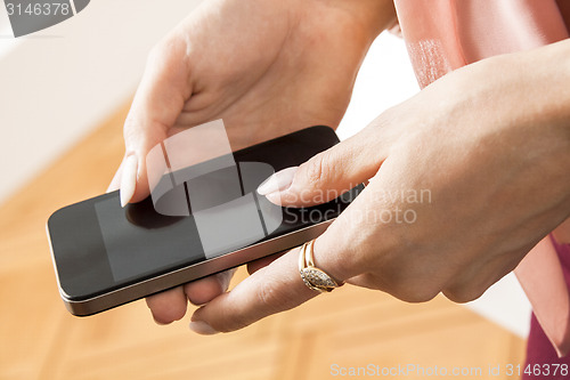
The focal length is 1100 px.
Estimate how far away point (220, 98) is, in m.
0.450
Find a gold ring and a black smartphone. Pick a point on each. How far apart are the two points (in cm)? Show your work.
Gold ring: at (314, 272), depth ~ 35.2 cm
Black smartphone: at (193, 237), depth ~ 39.7 cm
Offset in the image plane ~ 4.3 cm
Depth offset = 39.7 - 35.2 = 4.5 cm
Straight-line distance = sqrt(offset in the image plane**2 + depth offset**2) = sqrt(4.3**2 + 4.5**2) = 6.2 cm
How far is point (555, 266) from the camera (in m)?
0.394
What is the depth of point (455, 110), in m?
0.318
